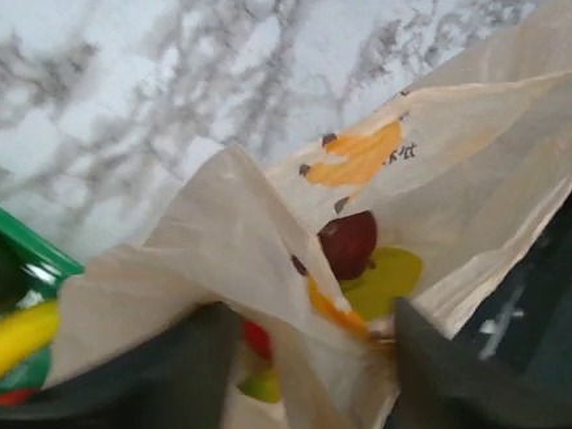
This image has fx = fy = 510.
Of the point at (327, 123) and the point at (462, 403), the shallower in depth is the point at (462, 403).
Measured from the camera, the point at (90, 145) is 16.5 in away.
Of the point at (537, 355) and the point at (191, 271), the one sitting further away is the point at (537, 355).
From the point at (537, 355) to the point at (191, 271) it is 21.6 in.
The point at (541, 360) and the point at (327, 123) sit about 14.2 in from each other.
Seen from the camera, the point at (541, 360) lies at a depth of 21.8 in.
